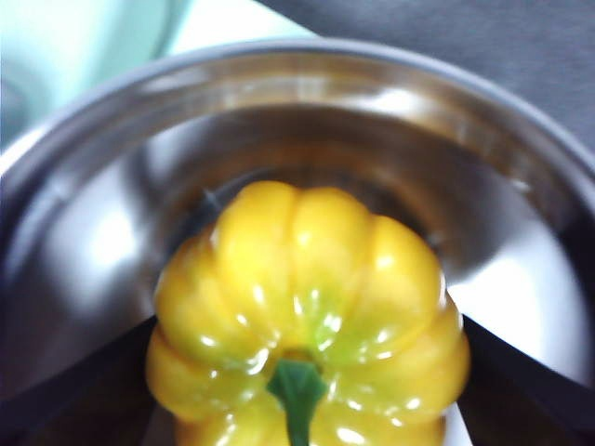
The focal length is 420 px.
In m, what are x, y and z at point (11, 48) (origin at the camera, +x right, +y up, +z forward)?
(-0.085, 0.050, 0.121)

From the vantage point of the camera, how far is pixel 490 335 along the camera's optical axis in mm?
101

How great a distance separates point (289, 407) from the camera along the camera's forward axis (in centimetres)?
7.8

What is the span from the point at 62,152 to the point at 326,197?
0.104m

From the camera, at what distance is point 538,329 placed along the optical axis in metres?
0.146

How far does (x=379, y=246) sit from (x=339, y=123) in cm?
6.3

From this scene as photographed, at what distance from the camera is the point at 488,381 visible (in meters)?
0.092

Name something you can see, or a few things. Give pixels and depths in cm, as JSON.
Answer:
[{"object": "pumpkin", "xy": [307, 317], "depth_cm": 8.5}, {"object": "steel pot", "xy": [372, 111], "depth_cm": 13.4}]

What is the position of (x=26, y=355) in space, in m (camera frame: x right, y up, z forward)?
(-0.098, -0.047, 0.148)

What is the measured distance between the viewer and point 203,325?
8.7 centimetres

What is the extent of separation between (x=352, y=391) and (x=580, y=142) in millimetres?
185

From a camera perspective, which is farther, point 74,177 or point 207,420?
point 74,177

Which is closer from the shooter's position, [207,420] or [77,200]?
[207,420]

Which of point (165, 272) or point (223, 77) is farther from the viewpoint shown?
point (223, 77)

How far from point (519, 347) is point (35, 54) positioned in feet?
0.594

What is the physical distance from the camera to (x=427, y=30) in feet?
0.652

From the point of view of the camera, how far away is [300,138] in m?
0.148

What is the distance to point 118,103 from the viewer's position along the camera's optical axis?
0.138 metres
